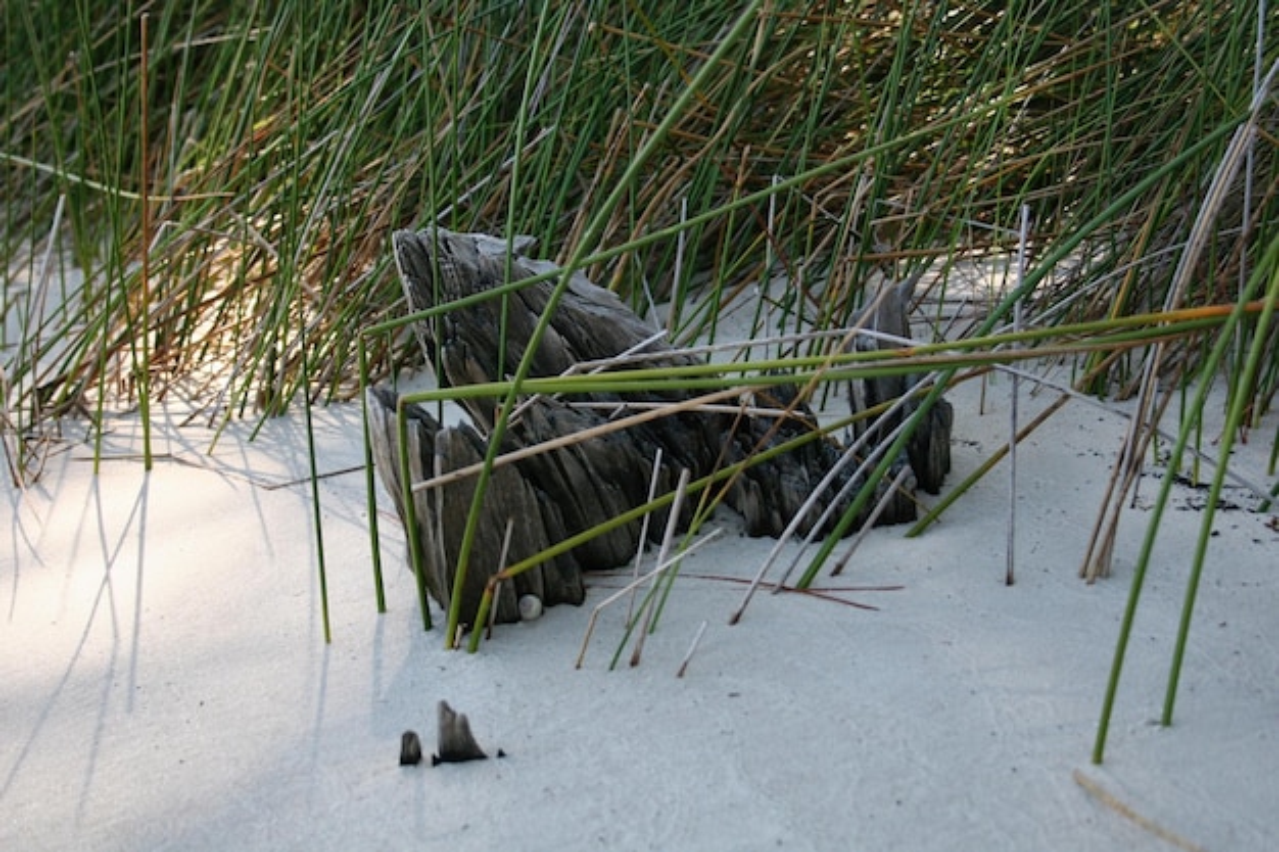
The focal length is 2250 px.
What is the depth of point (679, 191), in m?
2.247
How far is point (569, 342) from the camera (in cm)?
180.9
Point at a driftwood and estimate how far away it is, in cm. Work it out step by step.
Location: (597, 458)
Opposite edges: (368, 397), (940, 479)
Size in the image = √((940 - 368)² + (479 - 397)²) = 578 px
Physical size ≈ 45.5 cm
Depth = focal length · physical size / size in the image = 2250 · 45.5 / 578 = 177.1 cm
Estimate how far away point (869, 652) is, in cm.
159.7
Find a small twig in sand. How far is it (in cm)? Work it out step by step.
Location: (1012, 421)
Opposite edges: (1008, 585), (1024, 205)
Size in the image = √((1024 - 1008)² + (585 - 205)²) = 380 px
Physical size ≈ 28.7 cm
Depth = focal length · physical size / size in the image = 2250 · 28.7 / 380 = 169.9 cm
